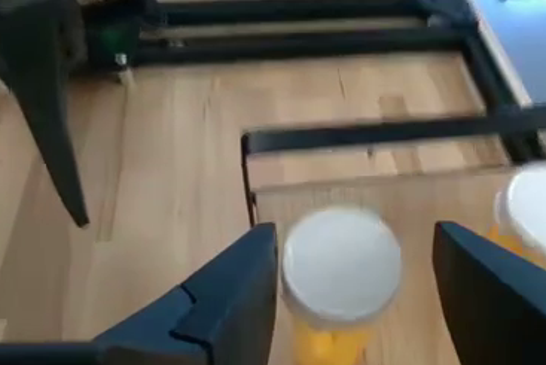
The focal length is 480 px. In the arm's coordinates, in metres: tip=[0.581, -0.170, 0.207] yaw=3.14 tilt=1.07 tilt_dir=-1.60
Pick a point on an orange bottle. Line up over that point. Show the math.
Orange bottle: at (338, 292)
Spot straight below the gripper: (364, 241)
Gap right in the image ≈ -0.006 m
Gap up in the image ≈ -0.014 m
Image right, in the arm's axes = (cos(yaw), sin(yaw)) = (cos(3.14), sin(3.14)) = (-1.000, 0.002)
Image up, in the arm's axes = (-sin(yaw), cos(yaw)) = (-0.002, -1.000)
Move = gap right × image right + gap up × image up = -0.006 × (-1.000, 0.002) + (-0.014) × (-0.002, -1.000) = (0.006, 0.014) m
Target = tip + move = (0.581, -0.170) + (0.006, 0.014) = (0.587, -0.156) m
Length of the move = √(0.006² + 0.014²) = 0.015 m
Lined up before moving (within 0.02 m)? 0.015 < 0.02, so yes
